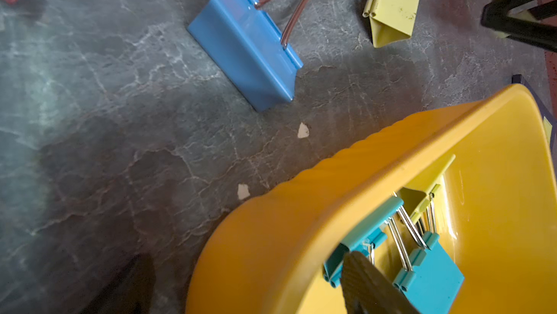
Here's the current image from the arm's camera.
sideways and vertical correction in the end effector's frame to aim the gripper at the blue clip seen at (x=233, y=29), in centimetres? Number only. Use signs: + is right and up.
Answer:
-0.6, 7.2
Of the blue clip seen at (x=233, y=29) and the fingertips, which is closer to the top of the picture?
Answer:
the blue clip seen at (x=233, y=29)
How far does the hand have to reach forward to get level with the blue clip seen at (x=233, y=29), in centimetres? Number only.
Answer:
4.3
